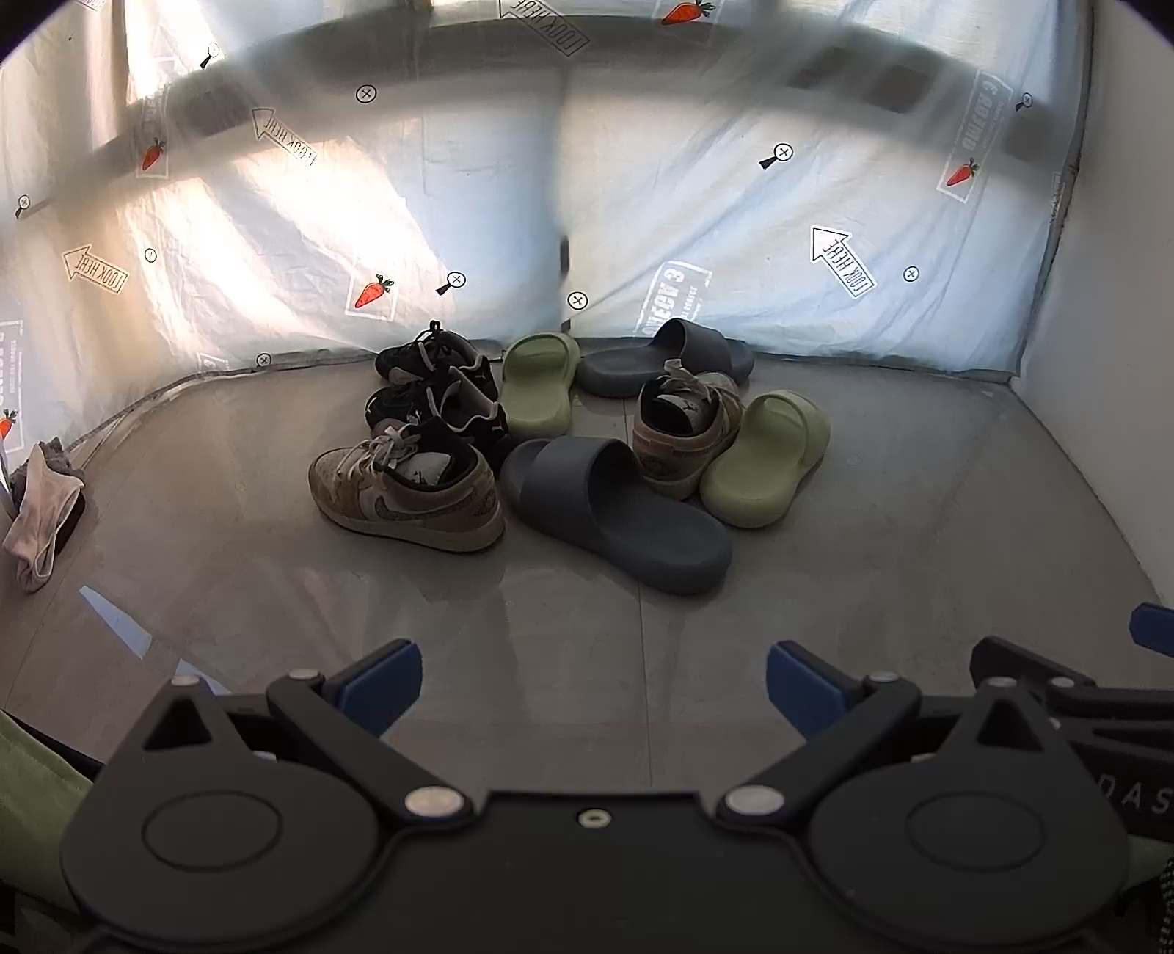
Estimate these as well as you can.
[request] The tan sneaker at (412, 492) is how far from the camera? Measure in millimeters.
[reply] Roughly 487 millimeters
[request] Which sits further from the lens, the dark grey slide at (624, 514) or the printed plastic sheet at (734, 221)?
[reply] The printed plastic sheet
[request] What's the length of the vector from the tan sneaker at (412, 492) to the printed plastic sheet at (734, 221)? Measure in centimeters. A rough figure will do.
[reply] Roughly 57 centimeters
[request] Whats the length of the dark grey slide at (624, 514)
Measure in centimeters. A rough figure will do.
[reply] Roughly 26 centimeters
